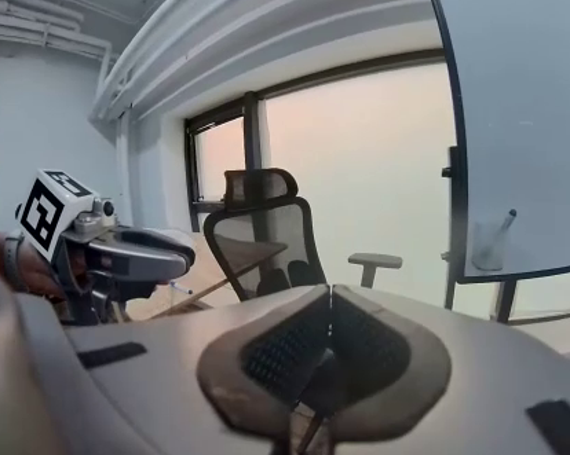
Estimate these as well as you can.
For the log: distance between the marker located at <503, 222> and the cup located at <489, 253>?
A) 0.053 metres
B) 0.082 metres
B
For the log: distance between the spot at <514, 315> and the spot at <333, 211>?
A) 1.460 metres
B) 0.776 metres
A
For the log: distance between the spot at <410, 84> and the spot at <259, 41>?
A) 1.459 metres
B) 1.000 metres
B
